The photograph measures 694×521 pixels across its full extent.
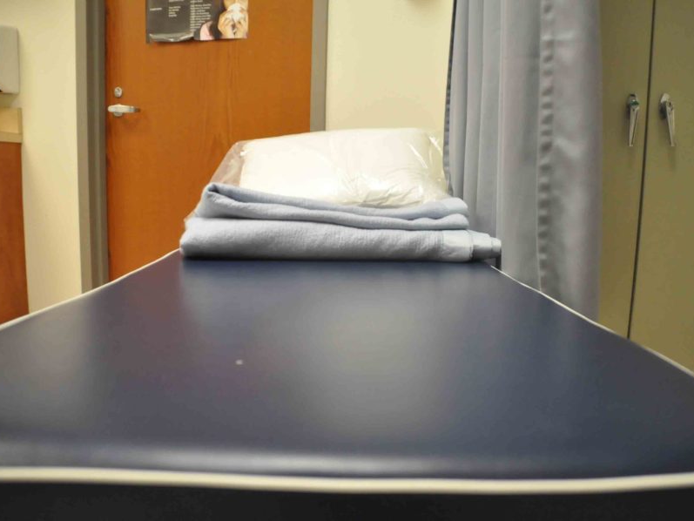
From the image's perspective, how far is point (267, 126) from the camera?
145 cm

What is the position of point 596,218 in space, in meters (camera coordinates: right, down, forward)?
(0.31, -0.05, 0.55)

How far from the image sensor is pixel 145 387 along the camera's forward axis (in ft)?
0.77

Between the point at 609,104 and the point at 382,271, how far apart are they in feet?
1.48

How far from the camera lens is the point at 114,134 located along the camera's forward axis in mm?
1571

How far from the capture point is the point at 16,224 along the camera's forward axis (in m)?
1.66

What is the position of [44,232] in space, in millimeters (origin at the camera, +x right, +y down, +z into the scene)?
(-1095, -103, 1659)

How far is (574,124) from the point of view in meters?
0.55

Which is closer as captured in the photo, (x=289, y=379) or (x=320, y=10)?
(x=289, y=379)

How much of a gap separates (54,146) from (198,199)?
1.89 feet

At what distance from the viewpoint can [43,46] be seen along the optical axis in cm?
159

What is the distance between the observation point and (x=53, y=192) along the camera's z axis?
1632 mm

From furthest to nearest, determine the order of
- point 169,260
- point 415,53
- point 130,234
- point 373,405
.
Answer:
point 130,234 → point 415,53 → point 169,260 → point 373,405

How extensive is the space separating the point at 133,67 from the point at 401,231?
1.29 m

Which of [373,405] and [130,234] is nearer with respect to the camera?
[373,405]

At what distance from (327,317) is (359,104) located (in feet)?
3.66

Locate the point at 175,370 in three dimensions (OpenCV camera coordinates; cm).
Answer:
(-10, 6, 26)

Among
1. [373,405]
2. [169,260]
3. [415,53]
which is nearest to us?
[373,405]

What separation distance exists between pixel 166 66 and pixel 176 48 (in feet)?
0.22

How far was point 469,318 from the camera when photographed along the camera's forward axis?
1.24 feet

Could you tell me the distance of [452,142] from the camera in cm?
106

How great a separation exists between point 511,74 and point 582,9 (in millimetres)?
102
